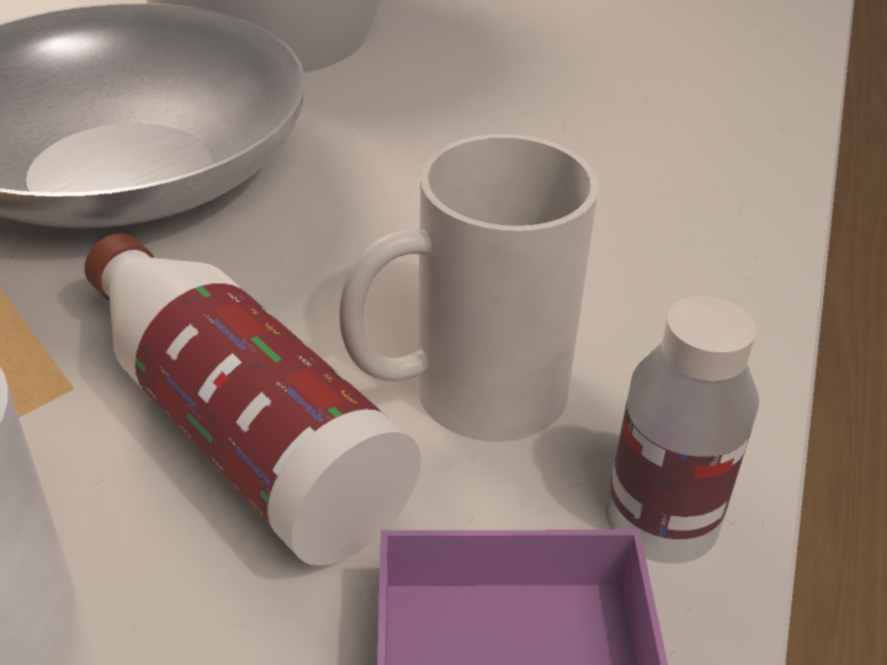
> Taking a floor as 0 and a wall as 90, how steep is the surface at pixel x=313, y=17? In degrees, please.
78
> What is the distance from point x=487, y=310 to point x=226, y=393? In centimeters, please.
10.5
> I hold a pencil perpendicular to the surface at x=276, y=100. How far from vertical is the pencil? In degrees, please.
45
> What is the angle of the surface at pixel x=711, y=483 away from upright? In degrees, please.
0
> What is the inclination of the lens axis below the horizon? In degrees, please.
41
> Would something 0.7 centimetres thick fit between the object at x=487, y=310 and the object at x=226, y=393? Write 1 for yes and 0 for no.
1
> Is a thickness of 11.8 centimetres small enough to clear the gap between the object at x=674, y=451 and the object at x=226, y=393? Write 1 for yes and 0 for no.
0
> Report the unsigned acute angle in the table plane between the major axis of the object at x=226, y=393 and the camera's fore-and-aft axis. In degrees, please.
42
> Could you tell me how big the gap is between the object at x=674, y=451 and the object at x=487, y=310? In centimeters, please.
4.2
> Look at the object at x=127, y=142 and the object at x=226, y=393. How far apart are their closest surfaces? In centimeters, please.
1.6
